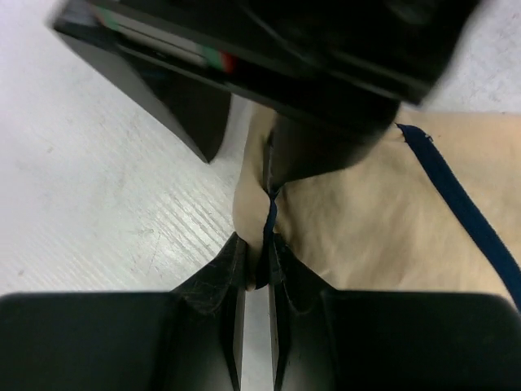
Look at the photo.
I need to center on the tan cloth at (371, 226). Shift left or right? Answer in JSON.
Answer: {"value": "right"}
